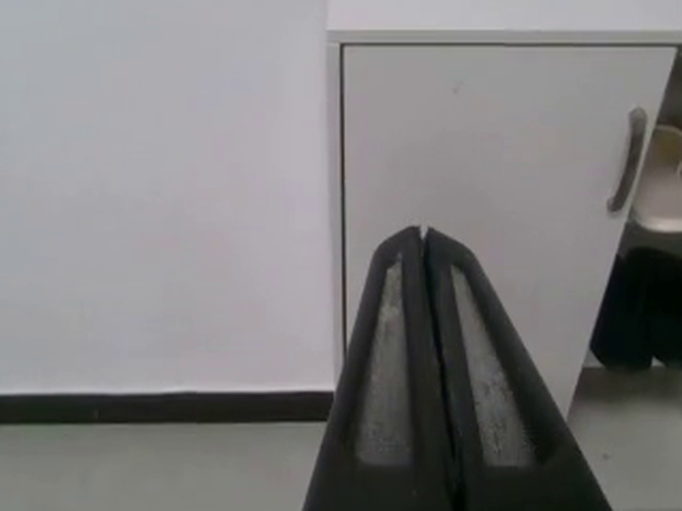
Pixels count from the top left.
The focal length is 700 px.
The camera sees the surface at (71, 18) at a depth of 31 inches.
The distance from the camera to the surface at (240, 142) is 34 inches.
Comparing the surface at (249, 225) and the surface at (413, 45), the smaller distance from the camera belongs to the surface at (413, 45).
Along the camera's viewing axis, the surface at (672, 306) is 34 inches out.
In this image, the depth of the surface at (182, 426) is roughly 46 inches.
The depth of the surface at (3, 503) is 43 inches.
